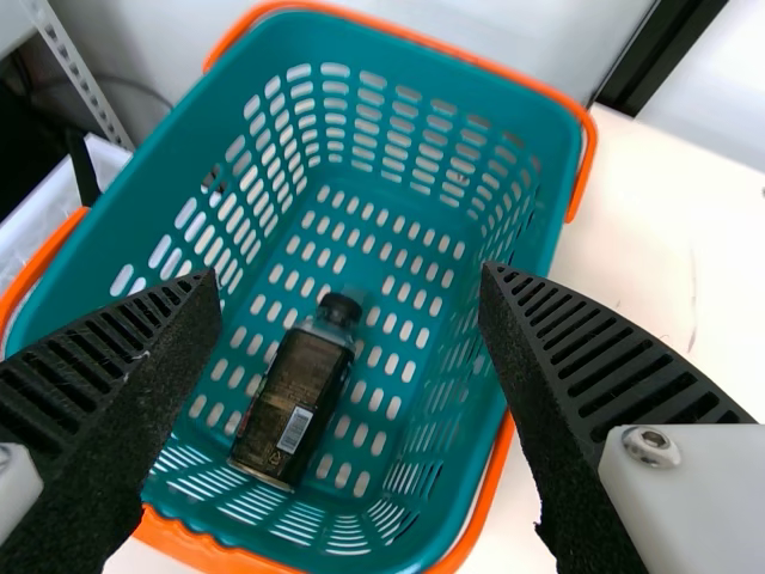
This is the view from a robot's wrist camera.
Input: From this vantage point, how far off is the coffee bottle?
Output: The coffee bottle appears at a camera distance of 36 cm.
Input: From this vantage point, how far off is the cap?
Output: The cap appears at a camera distance of 41 cm.
Input: What's the physical length of the coffee bottle?
Output: The object referred to as the coffee bottle is roughly 16 cm long.
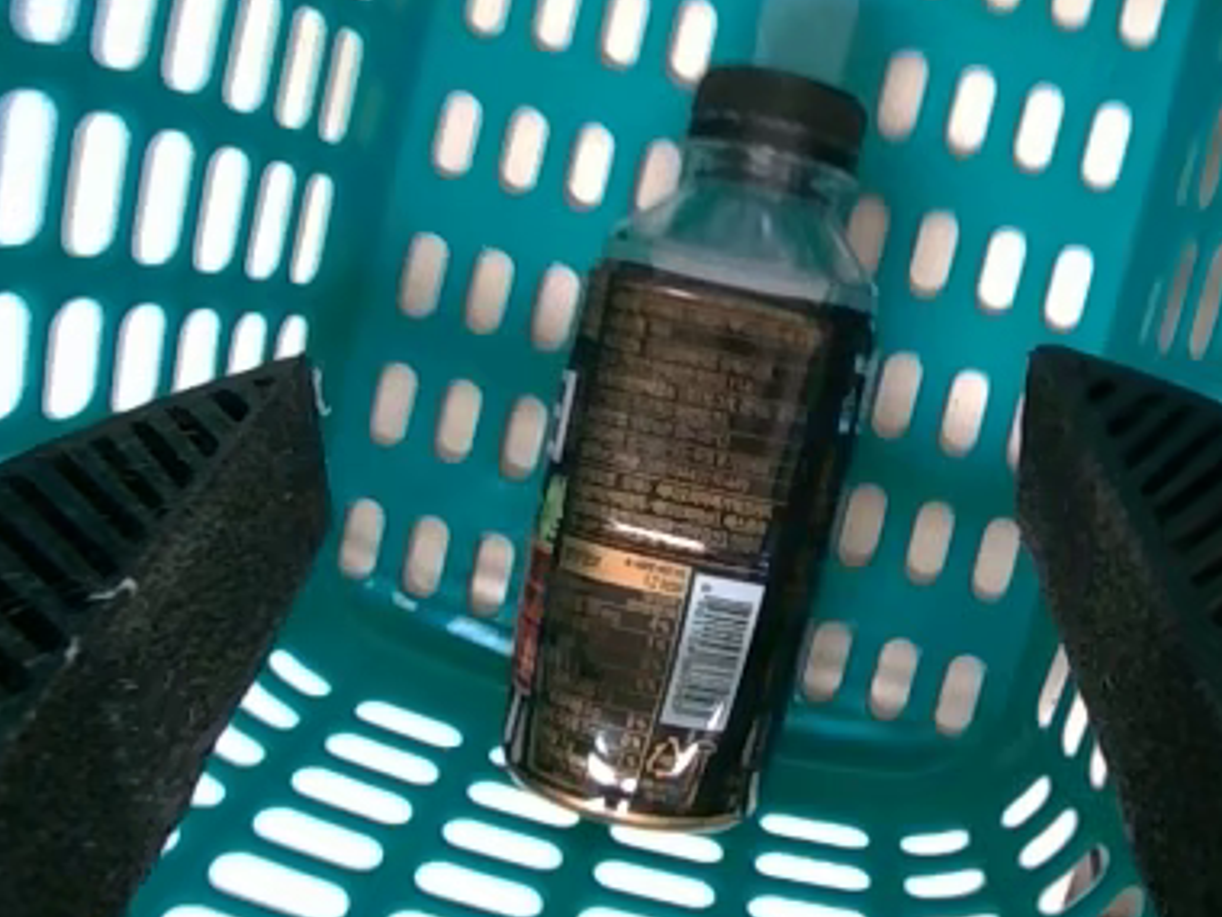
Input: From this vantage point, how far off is the coffee bottle?
Output: The coffee bottle appears at a camera distance of 25 cm.
